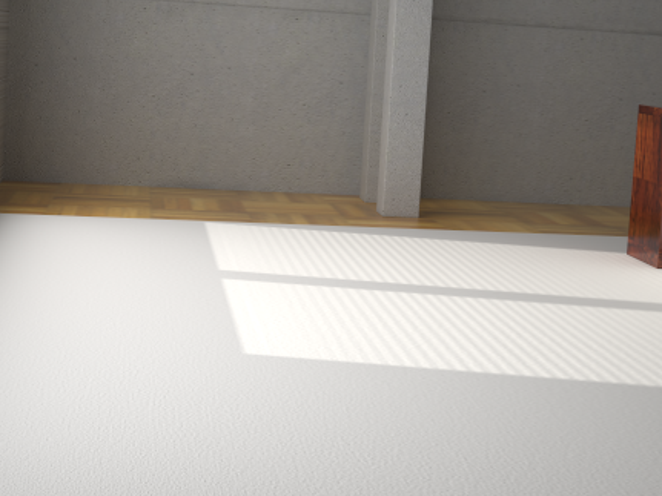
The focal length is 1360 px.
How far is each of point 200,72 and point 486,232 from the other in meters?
2.12

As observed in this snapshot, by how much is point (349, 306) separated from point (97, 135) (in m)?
3.58

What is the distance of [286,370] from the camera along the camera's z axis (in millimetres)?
3821

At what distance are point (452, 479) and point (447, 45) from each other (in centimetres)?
550

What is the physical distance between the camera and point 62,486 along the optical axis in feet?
9.16

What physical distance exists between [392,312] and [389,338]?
0.42m

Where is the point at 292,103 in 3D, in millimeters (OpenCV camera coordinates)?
(-227, -860, 8076)

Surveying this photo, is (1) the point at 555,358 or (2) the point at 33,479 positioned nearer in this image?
(2) the point at 33,479

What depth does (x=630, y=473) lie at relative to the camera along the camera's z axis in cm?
304

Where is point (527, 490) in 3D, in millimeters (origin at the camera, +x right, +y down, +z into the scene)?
(419, 515, 2894)

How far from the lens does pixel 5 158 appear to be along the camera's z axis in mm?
7915

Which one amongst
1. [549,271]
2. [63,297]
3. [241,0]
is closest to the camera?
[63,297]

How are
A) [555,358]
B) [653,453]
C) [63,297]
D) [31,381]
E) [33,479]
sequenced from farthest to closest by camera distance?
[63,297] → [555,358] → [31,381] → [653,453] → [33,479]

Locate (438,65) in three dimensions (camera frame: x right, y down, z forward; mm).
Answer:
(651, -1107, 8157)

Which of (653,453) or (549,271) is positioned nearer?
(653,453)

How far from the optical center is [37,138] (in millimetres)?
7916

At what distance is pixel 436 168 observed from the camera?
27.1ft

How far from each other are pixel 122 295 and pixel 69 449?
5.76 feet

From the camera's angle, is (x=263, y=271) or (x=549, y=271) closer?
(x=263, y=271)

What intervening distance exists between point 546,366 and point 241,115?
4.33 metres

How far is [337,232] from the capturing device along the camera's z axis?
658 cm

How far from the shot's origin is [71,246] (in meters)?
5.74

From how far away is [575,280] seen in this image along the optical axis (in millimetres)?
5587
